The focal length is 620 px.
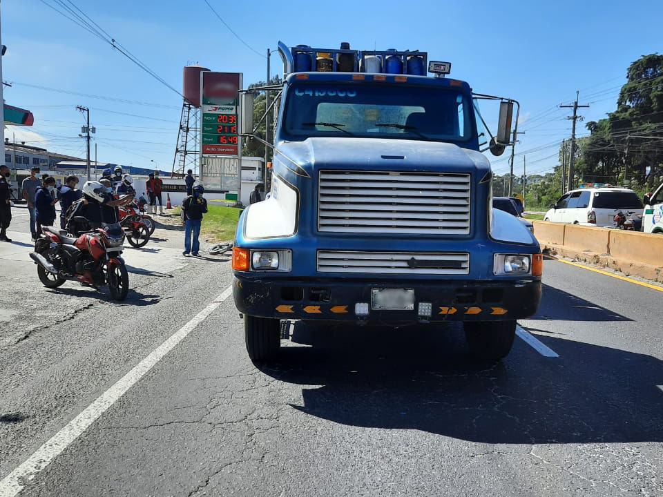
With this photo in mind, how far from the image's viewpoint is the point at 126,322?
7.71 metres

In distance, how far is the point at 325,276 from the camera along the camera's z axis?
4.62 metres

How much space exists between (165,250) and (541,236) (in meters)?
12.0

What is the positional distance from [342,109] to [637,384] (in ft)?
12.1

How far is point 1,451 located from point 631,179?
218 feet

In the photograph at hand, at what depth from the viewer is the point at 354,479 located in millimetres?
3334

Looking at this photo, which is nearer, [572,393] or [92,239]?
[572,393]

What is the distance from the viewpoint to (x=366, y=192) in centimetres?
468

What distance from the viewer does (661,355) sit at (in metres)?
5.98

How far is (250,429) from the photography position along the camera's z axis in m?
4.06

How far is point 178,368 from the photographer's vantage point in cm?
551

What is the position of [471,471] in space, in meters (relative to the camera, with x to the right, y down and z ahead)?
(0.78, 1.24, 3.40)

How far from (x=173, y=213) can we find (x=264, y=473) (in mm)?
28458

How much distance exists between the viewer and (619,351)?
614 cm

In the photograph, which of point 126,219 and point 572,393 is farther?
point 126,219

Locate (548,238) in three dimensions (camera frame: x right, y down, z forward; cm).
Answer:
(695, -32, 1936)

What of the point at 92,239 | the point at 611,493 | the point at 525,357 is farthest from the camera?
the point at 92,239

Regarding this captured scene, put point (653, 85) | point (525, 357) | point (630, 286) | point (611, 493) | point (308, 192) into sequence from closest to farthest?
point (611, 493), point (308, 192), point (525, 357), point (630, 286), point (653, 85)

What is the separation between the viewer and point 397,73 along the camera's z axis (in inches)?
283

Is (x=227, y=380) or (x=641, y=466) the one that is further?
(x=227, y=380)

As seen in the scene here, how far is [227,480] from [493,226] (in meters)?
2.80

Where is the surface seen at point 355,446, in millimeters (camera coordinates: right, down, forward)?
(148, 1217, 3785)

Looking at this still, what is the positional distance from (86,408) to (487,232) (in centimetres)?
321
